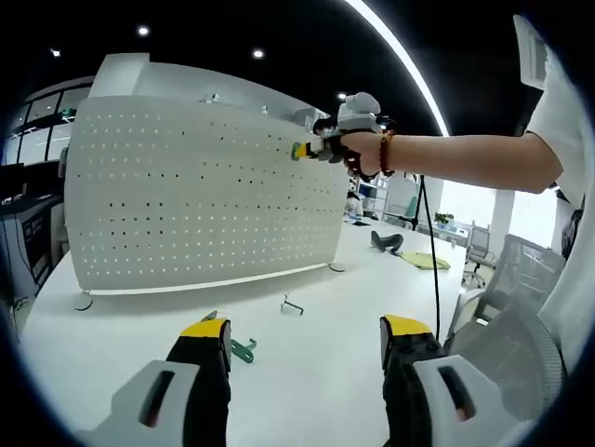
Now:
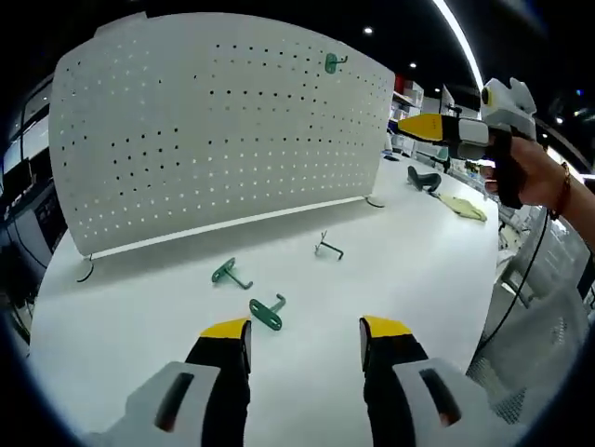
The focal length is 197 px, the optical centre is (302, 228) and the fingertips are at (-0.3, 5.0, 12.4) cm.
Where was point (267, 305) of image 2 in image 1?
[242, 344]
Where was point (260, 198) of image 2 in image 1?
[236, 266]
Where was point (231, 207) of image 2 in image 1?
[212, 271]
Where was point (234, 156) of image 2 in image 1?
[217, 231]
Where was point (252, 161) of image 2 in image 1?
[231, 235]
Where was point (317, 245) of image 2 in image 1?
[282, 304]
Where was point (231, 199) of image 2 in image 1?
[213, 265]
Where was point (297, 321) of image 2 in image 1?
[267, 360]
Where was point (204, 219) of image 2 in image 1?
[190, 279]
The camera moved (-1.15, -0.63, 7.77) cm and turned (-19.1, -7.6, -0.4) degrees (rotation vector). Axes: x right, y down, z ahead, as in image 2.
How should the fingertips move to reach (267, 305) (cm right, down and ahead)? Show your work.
In image 1: (242, 344)
Lens distortion: too large to triangulate
Depth by eye ≈ 21.7 cm
Right of the camera ≈ -4.1 cm
Down from the camera ≈ 9.1 cm
From the fingertips = (right, down, depth) - fingertips = (-4.1, 9.1, 21.7) - (-0.3, 5.0, 12.4) = (-3.8, 4.1, 9.3) cm
Is that point where the fingertips would close? no
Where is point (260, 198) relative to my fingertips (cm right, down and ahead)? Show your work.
In image 1: (236, 266)
Lens distortion: small
With the camera's turn undone = (236, 266) rotated by (19.1, 7.6, 0.4) degrees = (265, 199)
Parallax in x = 265 - 260 = 5 px, too small to triangulate
Depth by eye ≈ 35.5 cm
Right of the camera = (x - centre x) * depth / focal length = (260 - 302) * 35.5 / 197 = -7.6 cm
Down from the camera = (y - centre y) * depth / focal length = (198 - 228) * 35.5 / 197 = -5.4 cm
From the fingertips = (right, down, depth) - fingertips = (-7.6, -5.4, 35.5) - (-0.3, 5.0, 12.4) = (-7.3, -10.4, 23.1) cm
Is that point where the fingertips would close? no
